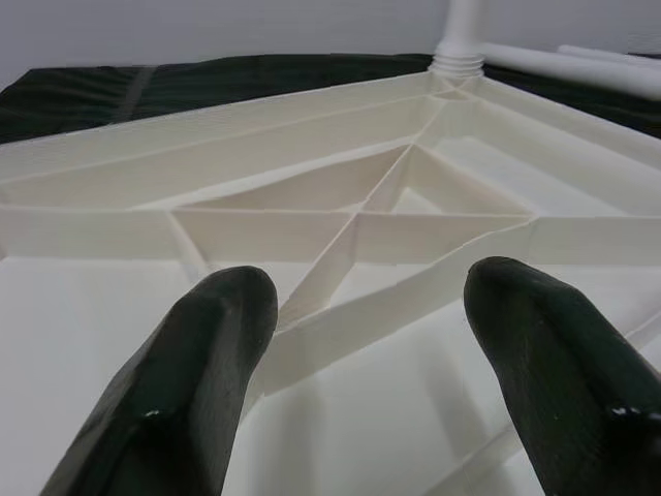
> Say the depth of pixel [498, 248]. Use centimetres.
Somewhere near 20.9 centimetres.
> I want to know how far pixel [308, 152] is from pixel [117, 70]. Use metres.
That's roughly 0.337 metres.
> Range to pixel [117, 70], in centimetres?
It's 50.2 centimetres away.
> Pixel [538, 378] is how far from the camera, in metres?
0.071 metres from the camera.
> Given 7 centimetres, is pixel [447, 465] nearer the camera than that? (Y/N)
N.
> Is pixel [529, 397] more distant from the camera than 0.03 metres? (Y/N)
Y.
